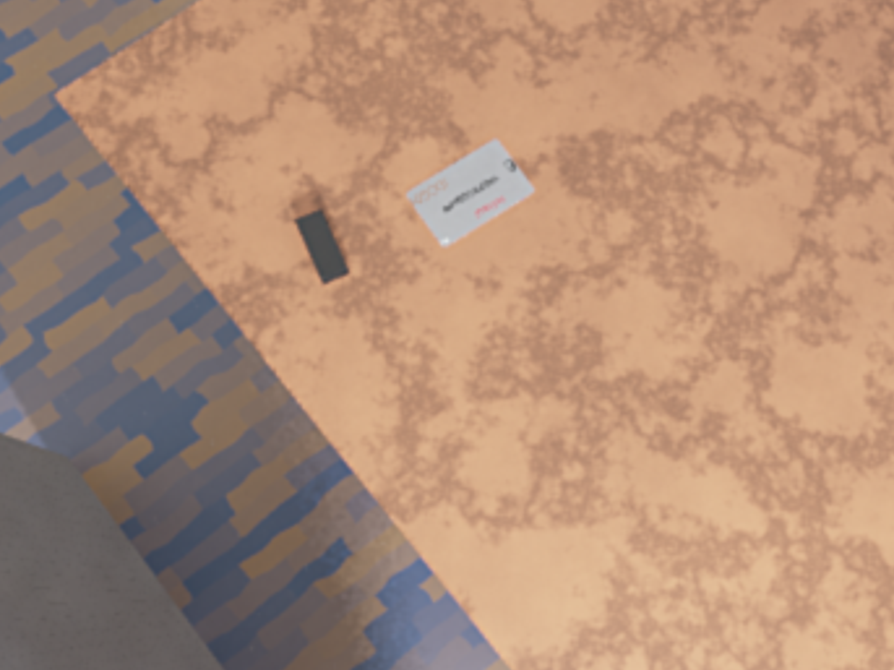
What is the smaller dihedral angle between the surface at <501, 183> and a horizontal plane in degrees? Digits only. 0
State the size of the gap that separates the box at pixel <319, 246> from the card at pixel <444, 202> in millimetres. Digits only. 64
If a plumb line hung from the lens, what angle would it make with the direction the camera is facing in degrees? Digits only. 17
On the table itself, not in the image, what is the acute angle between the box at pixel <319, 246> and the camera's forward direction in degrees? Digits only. 21
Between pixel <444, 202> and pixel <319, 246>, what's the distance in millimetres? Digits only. 103
